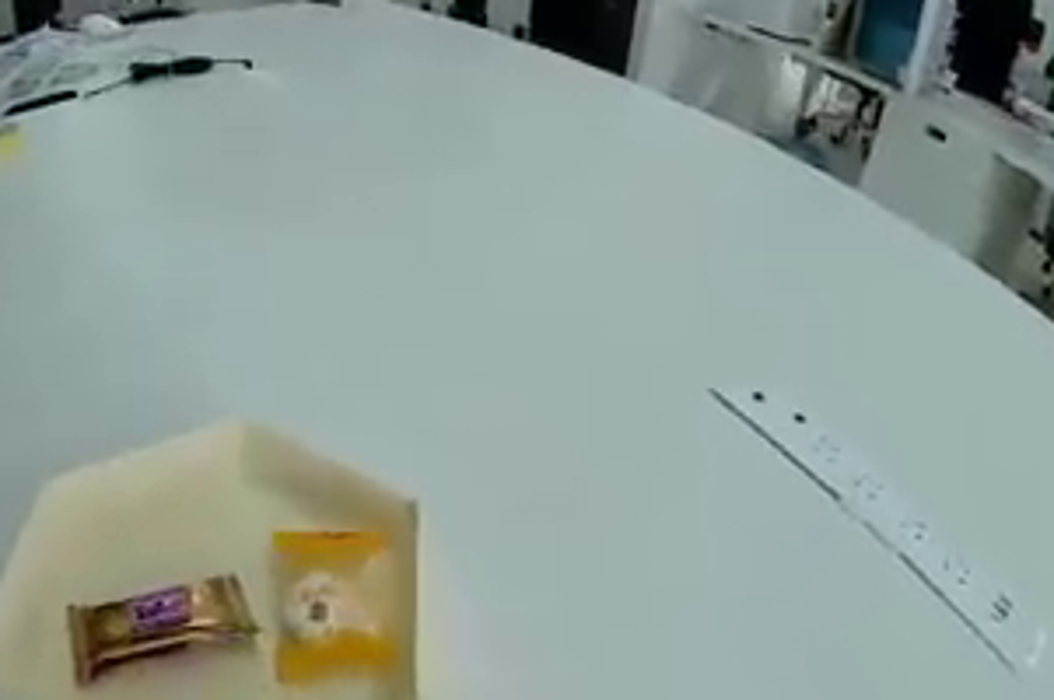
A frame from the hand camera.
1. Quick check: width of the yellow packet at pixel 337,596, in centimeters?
5.0 cm.
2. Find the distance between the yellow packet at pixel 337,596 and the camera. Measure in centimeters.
32.4 cm.
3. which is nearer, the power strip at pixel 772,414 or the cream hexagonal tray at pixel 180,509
The cream hexagonal tray.
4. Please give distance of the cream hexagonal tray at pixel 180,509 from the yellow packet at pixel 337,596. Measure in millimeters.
113 mm.
